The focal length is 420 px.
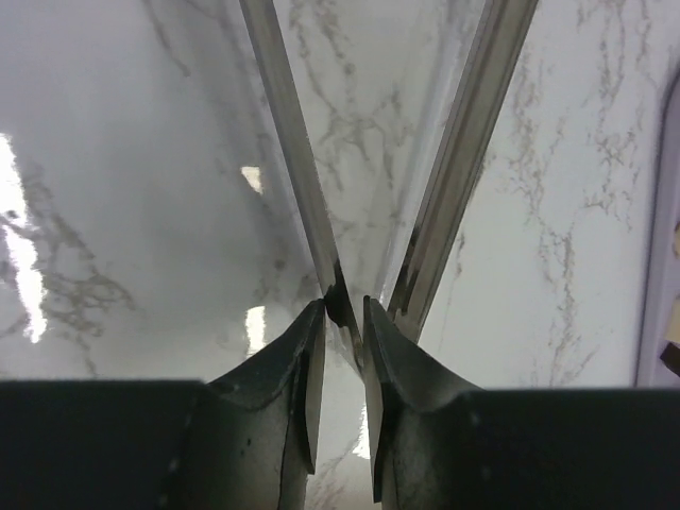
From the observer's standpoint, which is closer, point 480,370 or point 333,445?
point 333,445

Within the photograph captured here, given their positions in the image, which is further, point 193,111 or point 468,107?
point 468,107

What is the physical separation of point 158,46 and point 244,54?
22 mm

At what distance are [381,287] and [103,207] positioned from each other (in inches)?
4.08

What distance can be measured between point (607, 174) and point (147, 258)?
21.6 centimetres

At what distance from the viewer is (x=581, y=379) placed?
286 mm

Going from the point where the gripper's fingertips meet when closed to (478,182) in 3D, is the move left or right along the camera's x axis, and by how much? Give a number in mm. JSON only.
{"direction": "right", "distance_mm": 57}

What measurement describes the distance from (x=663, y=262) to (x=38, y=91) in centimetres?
33.0

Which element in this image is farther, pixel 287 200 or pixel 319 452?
pixel 319 452

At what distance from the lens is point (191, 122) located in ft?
0.384

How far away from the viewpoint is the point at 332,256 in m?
0.150

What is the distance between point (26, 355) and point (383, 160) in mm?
128

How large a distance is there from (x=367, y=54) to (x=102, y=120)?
8.0cm

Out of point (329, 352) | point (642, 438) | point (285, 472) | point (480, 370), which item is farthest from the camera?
point (480, 370)

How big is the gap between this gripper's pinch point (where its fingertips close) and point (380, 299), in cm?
3.0

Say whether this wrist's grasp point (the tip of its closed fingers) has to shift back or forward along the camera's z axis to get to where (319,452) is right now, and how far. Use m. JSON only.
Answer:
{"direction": "forward", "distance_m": 0.045}

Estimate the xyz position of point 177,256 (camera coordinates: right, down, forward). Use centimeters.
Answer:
(-5.3, 0.0, 13.0)

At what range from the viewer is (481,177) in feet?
0.570

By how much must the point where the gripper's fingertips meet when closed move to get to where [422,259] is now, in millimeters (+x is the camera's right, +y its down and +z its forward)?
(30, -17, 6)

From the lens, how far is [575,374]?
27.9 cm

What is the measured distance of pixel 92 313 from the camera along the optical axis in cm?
12.5

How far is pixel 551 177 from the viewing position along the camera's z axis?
193mm

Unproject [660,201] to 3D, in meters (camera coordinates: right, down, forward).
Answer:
(0.181, -0.032, 0.236)

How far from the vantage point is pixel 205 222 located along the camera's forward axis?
13.0 cm

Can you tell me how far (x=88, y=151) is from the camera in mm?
109

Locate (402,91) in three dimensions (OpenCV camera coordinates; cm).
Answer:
(1.9, -5.7, 14.3)

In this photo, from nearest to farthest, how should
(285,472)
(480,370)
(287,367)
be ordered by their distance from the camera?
(285,472) < (287,367) < (480,370)
